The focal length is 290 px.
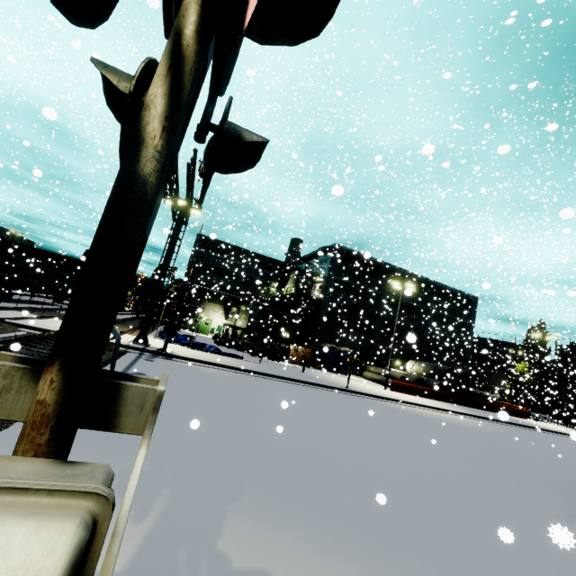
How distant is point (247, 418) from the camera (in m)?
8.60

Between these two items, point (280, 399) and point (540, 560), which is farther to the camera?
point (280, 399)

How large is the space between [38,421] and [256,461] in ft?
18.9

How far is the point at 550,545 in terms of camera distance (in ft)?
17.8

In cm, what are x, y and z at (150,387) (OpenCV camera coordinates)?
(-61, 44, 129)

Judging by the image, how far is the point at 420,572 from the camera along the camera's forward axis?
3.82 m

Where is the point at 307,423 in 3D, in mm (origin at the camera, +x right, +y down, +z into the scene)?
(650, 4552, 9680)

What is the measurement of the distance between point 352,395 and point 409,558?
50.7 feet

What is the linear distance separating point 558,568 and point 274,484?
15.9ft

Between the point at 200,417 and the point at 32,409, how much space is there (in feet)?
24.5

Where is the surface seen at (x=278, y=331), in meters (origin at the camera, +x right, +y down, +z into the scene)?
(-1.06, 4.88, 32.22)

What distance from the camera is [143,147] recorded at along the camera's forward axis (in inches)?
49.6

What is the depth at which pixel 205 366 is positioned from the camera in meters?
16.0

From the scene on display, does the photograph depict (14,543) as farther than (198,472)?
No

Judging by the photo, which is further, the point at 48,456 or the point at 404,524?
the point at 404,524

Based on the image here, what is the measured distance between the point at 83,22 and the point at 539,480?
580 inches

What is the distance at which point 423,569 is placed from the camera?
3.90 metres

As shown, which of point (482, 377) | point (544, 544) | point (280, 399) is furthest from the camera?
point (482, 377)

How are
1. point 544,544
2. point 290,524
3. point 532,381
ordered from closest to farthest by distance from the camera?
point 290,524, point 544,544, point 532,381

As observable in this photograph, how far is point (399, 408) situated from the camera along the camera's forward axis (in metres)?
18.5

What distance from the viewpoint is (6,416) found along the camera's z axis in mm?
1106

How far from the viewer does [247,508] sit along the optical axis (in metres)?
4.29

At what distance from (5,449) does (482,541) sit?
785 centimetres
